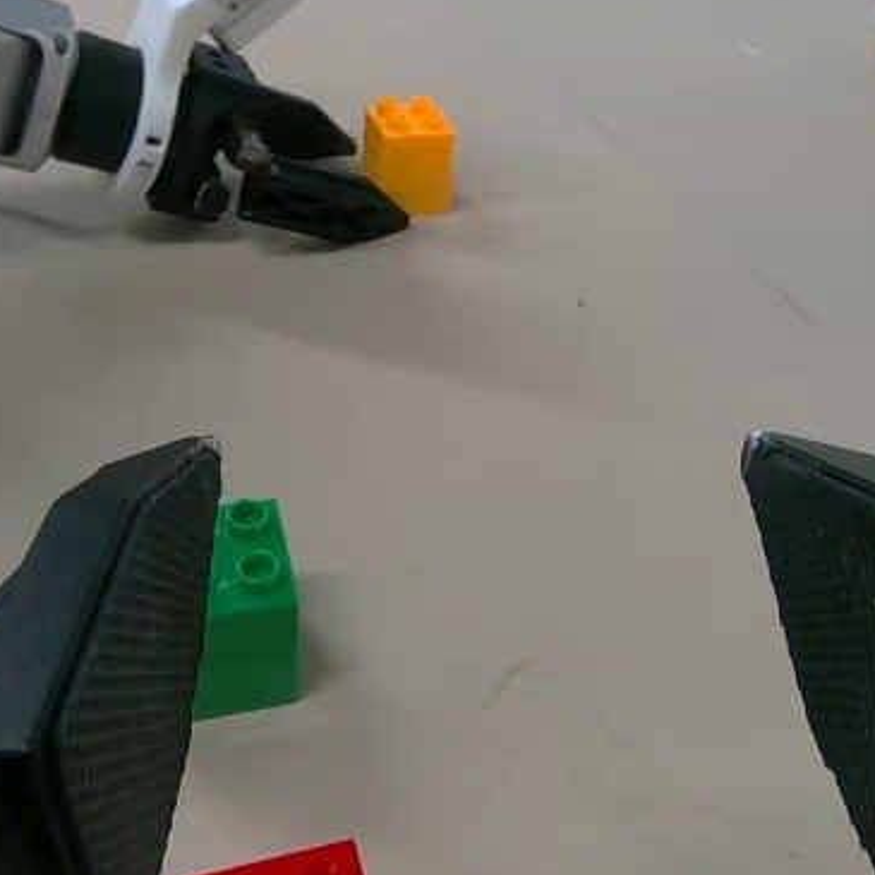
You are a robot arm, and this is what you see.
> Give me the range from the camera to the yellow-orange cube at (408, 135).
389 mm
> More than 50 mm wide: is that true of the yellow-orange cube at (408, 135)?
no
